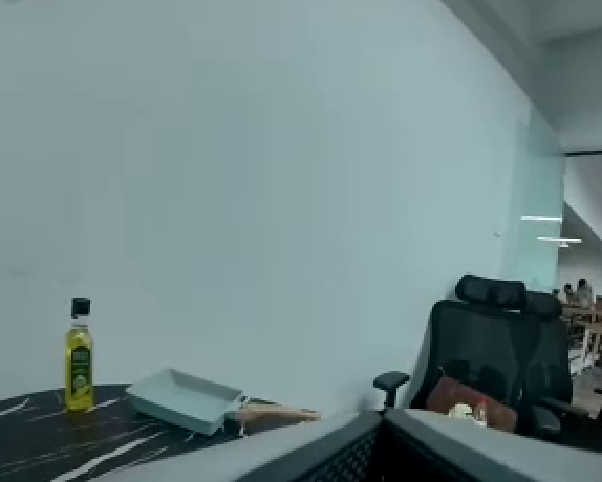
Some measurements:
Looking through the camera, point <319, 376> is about 115.9 cm away.
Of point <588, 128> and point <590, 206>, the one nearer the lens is point <588, 128>.
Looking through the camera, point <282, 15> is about 101.8 cm away.
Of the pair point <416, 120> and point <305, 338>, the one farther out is point <416, 120>.
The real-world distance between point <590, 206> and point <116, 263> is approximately 388.9 cm.
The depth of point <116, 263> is 86.2 cm.
